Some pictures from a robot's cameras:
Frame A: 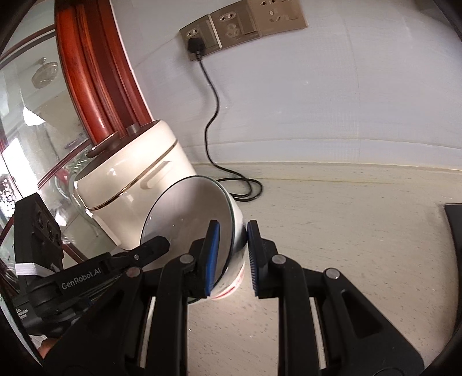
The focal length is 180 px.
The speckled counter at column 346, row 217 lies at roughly 26 centimetres from the camera.
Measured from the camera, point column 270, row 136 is 39 centimetres away.
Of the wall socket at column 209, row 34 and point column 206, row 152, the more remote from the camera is point column 206, row 152.
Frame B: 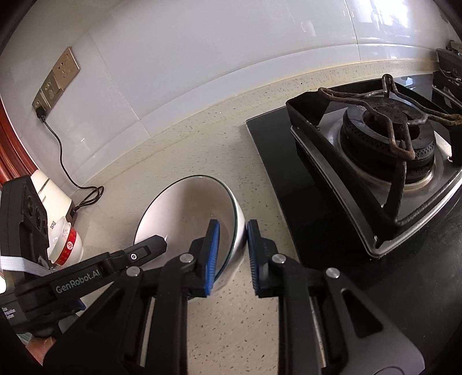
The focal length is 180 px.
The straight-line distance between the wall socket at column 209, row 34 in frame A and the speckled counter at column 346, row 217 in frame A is 42 centimetres.
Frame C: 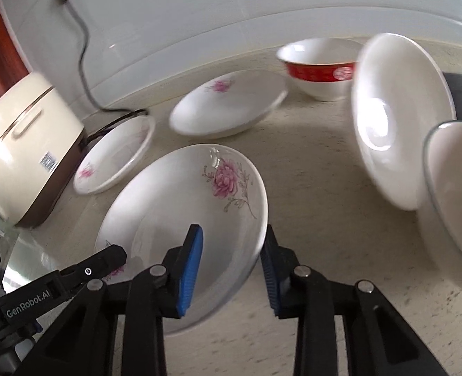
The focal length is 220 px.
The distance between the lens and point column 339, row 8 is 23 centimetres.
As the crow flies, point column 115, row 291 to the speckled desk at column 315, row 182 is 16 centimetres.
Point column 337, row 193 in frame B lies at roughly 14 centimetres from the camera.
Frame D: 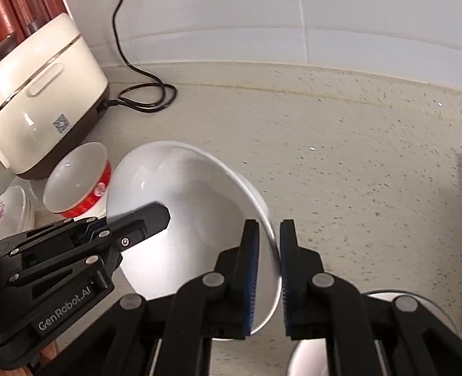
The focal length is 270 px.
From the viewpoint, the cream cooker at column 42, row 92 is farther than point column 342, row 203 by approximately 10 centimetres.
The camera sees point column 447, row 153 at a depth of 23 centimetres.
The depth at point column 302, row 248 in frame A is 25 centimetres.
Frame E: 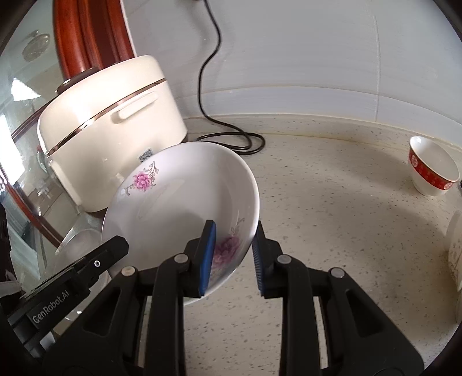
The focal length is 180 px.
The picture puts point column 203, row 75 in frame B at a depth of 34 centimetres.
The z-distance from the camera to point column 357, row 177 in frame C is 16 centimetres.
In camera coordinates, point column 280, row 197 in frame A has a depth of 36 centimetres.
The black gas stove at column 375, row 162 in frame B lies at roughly 14 centimetres from the camera.
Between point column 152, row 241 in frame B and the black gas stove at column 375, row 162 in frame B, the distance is 24 centimetres.
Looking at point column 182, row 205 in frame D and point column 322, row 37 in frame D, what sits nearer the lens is point column 182, row 205 in frame D.
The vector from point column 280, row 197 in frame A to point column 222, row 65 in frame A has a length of 30 centimetres.
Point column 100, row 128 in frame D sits 46 centimetres from the camera.
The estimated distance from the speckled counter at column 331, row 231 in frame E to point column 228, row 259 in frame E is 12 centimetres.
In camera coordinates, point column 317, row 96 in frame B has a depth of 19 centimetres.
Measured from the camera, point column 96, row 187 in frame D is 28 centimetres away.
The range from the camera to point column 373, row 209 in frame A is 24 centimetres.
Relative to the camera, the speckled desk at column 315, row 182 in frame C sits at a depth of 17 centimetres.
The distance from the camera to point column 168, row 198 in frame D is 17 centimetres.
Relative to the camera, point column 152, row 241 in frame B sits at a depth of 15 centimetres.
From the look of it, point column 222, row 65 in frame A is 32 centimetres from the camera.
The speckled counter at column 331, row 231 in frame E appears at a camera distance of 16 centimetres.
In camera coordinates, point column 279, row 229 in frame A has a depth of 29 centimetres.
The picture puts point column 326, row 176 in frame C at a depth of 17 centimetres.
